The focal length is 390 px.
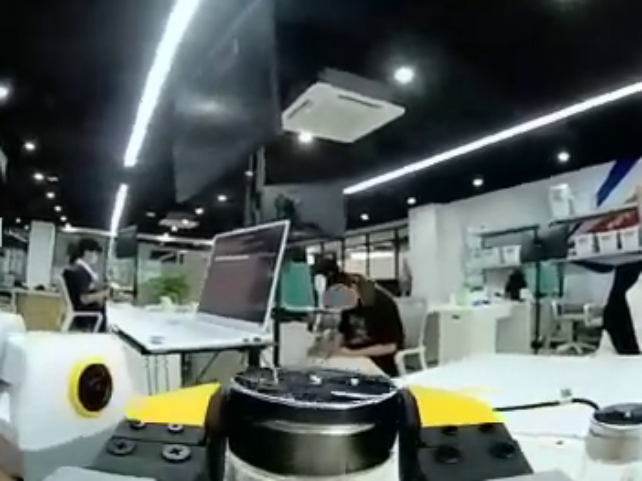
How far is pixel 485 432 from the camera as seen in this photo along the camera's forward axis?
0.08 metres

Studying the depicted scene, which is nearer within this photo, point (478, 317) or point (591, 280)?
point (478, 317)

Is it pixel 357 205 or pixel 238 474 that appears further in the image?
pixel 357 205

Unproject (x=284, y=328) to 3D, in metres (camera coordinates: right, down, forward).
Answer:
(-0.223, 0.541, 2.325)

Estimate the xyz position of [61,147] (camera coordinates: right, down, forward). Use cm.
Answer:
(-361.3, -124.9, 436.8)

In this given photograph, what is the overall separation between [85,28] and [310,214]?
2.46 metres

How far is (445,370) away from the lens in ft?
3.02

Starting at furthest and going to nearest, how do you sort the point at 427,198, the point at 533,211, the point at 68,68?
the point at 427,198 → the point at 533,211 → the point at 68,68

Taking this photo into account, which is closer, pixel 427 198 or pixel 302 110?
pixel 302 110

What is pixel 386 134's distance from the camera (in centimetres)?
456.9

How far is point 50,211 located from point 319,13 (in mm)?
5755

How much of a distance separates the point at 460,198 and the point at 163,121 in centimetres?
445.3

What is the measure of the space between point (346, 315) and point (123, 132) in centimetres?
365.4

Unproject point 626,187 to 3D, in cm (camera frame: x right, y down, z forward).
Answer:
(405.6, -62.5, 389.2)

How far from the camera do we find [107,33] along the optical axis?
249.1 cm

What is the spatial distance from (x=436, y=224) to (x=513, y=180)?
4.570 ft

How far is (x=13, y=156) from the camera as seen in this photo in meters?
4.48

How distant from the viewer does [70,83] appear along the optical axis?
10.073 ft

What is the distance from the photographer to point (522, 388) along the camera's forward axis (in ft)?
2.17

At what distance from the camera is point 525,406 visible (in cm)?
43.9

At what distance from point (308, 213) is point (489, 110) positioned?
286.7 cm

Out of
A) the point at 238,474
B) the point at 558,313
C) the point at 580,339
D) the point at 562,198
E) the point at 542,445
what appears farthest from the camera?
the point at 562,198

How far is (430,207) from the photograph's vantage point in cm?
578.0
